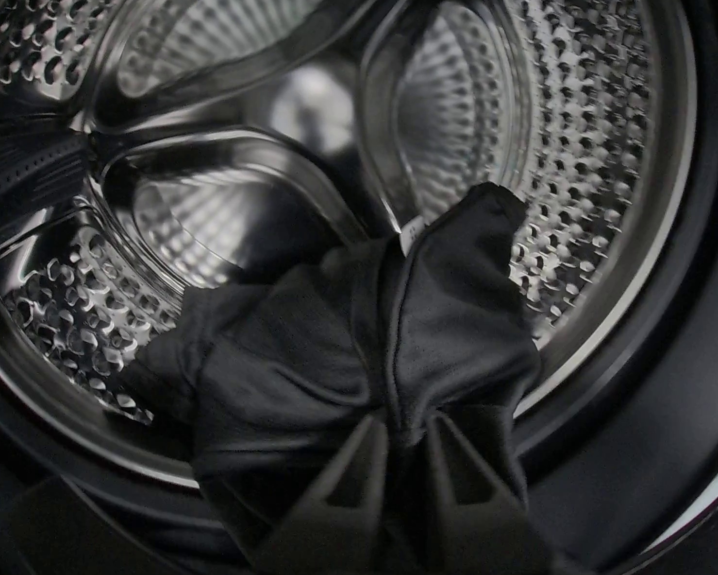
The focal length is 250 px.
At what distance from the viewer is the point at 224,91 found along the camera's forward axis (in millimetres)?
179

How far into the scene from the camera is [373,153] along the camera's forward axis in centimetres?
22.5

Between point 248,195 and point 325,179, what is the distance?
7.8 centimetres

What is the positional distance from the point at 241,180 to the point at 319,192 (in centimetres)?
7.8

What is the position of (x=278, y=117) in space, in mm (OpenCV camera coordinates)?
(-77, -150, 197)

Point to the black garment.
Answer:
(371, 333)

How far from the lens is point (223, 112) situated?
0.619 ft

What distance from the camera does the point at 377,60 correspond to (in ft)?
0.581

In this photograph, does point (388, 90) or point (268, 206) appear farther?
point (268, 206)

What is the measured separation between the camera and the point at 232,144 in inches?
8.13

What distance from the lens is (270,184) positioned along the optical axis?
9.11 inches

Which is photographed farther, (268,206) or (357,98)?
(268,206)

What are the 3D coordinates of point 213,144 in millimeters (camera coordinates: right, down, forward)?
(-141, -131, 204)

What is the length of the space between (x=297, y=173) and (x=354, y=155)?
0.057 m

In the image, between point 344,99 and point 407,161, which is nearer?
point 344,99

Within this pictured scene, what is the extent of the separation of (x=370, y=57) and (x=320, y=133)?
0.275 feet

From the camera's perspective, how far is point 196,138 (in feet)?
0.656

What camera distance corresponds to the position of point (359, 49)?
0.170 m
